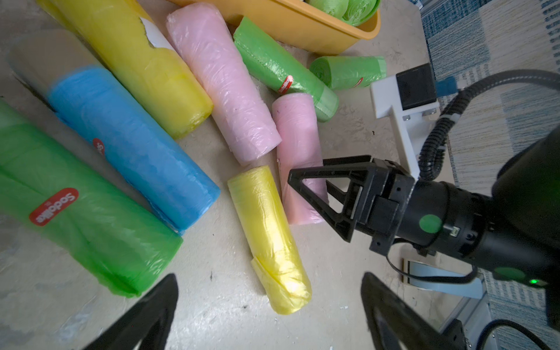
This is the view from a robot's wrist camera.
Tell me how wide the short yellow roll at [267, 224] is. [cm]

Close to 4.1 cm.

